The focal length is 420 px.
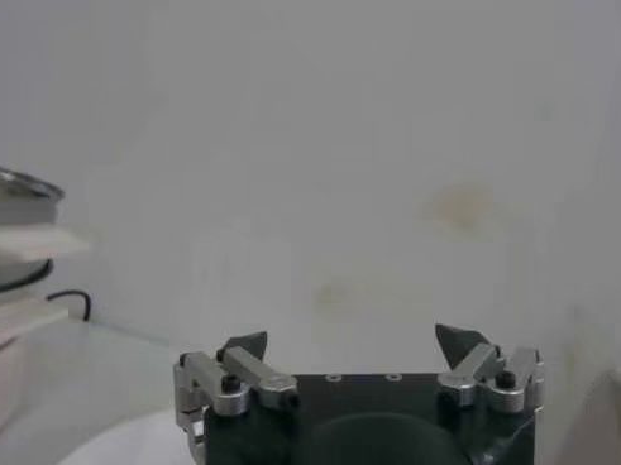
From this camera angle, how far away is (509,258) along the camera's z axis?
0.577m

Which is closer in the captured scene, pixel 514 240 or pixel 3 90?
pixel 514 240

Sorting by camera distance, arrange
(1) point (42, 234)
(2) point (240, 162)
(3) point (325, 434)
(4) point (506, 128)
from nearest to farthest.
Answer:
(3) point (325, 434), (1) point (42, 234), (4) point (506, 128), (2) point (240, 162)

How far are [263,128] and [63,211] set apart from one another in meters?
0.341

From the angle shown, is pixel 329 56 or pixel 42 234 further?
pixel 329 56

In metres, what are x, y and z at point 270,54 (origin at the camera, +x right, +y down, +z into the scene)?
(-0.058, -0.257, 0.610)

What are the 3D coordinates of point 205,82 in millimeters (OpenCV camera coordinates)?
(-156, -223, 633)

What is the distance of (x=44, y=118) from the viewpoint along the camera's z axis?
0.664 meters

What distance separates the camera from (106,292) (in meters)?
0.660

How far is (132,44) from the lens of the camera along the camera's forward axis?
2.123 feet

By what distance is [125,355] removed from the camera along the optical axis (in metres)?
0.575

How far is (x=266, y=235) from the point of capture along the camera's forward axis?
62.7 cm

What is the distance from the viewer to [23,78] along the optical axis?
2.182 ft

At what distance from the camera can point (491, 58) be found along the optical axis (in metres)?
0.558

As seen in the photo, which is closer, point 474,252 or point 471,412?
point 471,412

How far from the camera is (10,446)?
0.370 m

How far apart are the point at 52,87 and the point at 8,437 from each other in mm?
509

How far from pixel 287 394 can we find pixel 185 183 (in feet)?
1.785

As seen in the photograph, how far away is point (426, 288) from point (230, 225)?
0.305m

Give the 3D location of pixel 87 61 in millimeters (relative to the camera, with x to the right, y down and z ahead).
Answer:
(-339, -261, 655)

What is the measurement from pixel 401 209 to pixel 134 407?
41.7 centimetres

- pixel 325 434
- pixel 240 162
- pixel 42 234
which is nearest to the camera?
pixel 325 434

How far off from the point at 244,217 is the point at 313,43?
0.269 meters
